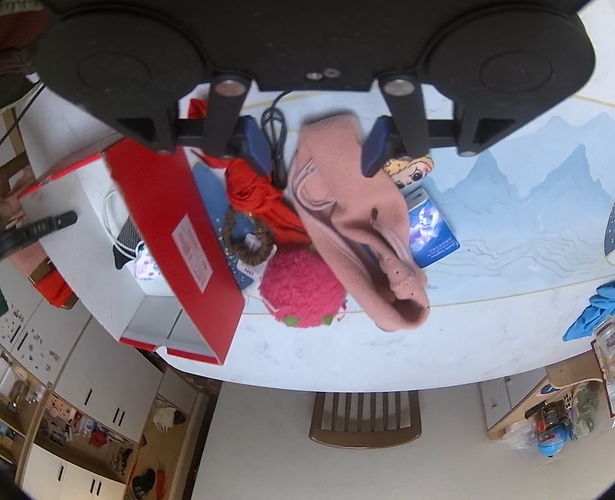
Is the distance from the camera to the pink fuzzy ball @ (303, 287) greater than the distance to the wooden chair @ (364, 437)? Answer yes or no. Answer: No.
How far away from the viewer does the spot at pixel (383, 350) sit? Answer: 44 cm.
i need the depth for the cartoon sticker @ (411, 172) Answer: 22 cm.
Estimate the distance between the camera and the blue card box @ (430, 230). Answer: 25 cm.
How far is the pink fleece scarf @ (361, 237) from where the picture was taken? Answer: 26 cm.
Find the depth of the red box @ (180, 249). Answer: 25 cm.
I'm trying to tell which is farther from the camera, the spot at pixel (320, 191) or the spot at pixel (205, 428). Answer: The spot at pixel (205, 428).
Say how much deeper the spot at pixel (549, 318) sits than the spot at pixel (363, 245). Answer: 7 cm.
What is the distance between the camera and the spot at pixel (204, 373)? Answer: 61 cm.
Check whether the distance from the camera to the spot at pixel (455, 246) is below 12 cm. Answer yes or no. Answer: No.
